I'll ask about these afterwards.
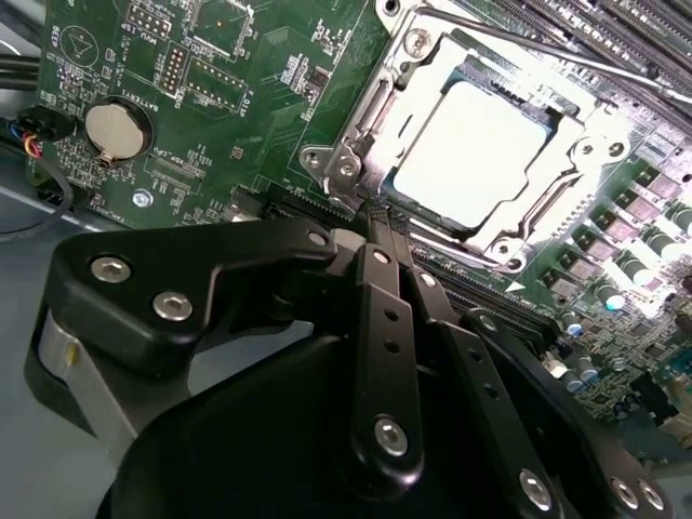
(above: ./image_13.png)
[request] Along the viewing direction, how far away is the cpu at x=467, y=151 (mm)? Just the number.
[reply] 147
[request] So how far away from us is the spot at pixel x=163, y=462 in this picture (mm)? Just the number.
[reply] 53
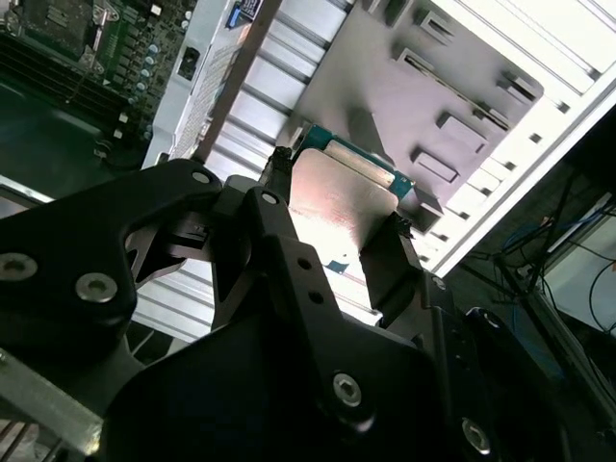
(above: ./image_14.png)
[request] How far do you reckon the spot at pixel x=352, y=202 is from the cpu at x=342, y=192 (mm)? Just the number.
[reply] 6
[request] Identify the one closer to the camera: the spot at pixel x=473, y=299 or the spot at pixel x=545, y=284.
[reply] spot at pixel x=545, y=284
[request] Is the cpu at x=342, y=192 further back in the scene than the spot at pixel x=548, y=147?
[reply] no
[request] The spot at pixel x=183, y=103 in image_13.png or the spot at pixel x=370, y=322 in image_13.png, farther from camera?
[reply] spot at pixel x=183, y=103 in image_13.png
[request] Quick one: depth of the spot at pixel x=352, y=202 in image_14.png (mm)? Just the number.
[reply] 145
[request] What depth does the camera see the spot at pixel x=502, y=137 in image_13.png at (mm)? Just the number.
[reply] 144
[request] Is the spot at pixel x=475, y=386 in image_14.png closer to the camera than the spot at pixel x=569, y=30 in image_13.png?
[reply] yes
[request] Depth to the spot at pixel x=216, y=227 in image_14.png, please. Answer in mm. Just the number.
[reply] 104
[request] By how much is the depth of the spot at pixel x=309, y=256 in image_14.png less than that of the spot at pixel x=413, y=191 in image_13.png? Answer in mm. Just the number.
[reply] 66
